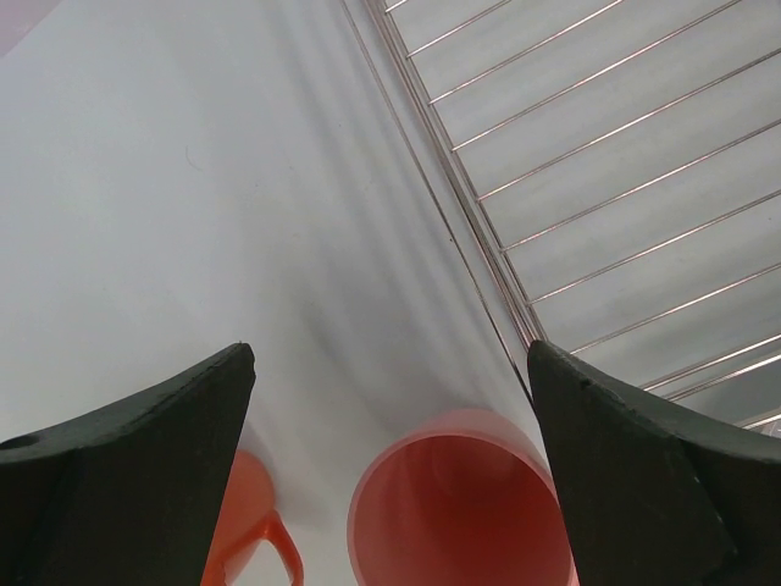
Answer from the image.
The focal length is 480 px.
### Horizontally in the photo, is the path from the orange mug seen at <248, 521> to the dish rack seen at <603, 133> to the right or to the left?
right

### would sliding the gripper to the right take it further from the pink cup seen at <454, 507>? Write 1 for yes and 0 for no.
0

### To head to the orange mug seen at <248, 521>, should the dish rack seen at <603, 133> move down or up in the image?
down

